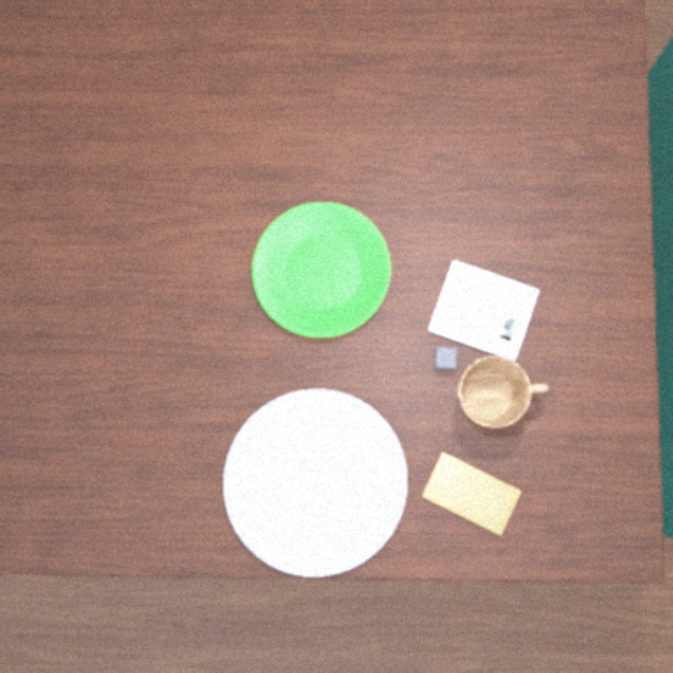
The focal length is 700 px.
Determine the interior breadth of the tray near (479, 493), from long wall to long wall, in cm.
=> About 6 centimetres
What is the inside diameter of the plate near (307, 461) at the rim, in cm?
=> About 26 centimetres
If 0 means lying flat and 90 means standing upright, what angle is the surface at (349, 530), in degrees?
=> About 0 deg
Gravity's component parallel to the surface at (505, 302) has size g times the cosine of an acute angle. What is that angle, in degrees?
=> About 90 deg
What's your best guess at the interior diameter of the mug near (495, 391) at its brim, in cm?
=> About 9 centimetres
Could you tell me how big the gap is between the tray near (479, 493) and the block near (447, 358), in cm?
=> About 12 centimetres
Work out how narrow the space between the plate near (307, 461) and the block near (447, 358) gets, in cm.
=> About 11 centimetres
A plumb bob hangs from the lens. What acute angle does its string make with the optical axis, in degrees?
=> About 9 deg
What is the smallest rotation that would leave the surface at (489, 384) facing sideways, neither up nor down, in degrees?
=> About 90 deg
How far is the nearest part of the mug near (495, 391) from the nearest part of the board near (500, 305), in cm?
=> About 2 centimetres
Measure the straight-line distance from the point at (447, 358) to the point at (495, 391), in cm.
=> About 9 centimetres
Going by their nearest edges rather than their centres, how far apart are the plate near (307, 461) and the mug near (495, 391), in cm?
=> About 11 centimetres
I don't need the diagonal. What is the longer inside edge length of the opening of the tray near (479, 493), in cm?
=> About 12 centimetres
